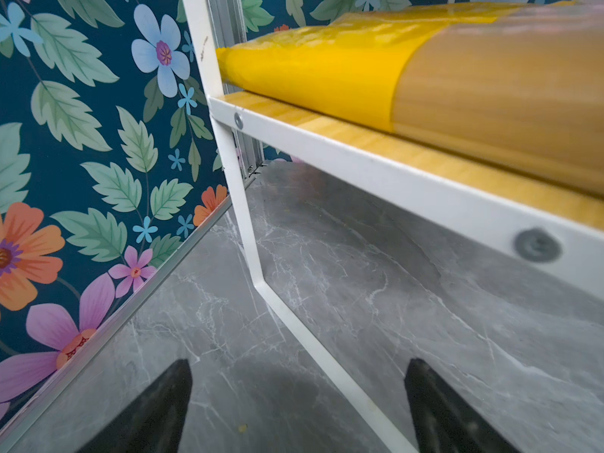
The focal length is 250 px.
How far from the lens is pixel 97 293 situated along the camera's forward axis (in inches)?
11.08

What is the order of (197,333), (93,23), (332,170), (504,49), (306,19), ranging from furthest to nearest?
1. (306,19)
2. (93,23)
3. (197,333)
4. (332,170)
5. (504,49)

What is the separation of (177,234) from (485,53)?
398mm

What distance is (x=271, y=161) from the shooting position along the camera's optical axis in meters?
0.51

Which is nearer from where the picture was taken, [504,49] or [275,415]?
[504,49]

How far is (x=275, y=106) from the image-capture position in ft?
0.42

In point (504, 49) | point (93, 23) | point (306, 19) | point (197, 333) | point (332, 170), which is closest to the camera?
point (504, 49)

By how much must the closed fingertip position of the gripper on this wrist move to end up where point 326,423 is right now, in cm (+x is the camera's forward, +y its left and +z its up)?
(6.9, -1.7, -6.7)

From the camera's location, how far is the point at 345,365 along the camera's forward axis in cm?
18.9

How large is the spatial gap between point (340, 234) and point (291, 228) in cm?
6.2

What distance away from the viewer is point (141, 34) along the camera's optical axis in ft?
0.97

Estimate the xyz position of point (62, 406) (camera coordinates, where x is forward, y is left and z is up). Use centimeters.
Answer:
(18.1, 17.5, -12.3)

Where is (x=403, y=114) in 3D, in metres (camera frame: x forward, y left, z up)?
(0.079, -0.031, 0.032)

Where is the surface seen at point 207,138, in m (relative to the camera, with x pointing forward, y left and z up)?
(0.419, 0.156, 0.135)

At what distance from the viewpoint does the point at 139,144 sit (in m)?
0.31

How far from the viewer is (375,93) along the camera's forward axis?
3.28 inches

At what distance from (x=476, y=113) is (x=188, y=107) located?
15.73 inches

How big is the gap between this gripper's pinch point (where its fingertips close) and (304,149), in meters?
0.08

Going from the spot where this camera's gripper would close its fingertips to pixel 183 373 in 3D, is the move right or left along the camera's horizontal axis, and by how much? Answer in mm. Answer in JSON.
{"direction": "left", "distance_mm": 40}

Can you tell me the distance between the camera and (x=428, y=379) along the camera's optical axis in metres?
0.08

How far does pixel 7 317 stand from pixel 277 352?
233mm

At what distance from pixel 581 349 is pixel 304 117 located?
0.835 ft

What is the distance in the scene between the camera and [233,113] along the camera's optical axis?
0.445ft

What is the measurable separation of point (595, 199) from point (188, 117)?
42.0 cm

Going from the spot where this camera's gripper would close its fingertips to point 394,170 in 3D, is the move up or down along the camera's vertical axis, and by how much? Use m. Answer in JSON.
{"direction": "up", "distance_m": 0.067}

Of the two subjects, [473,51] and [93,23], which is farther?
[93,23]

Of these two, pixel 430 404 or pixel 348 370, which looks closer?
pixel 430 404
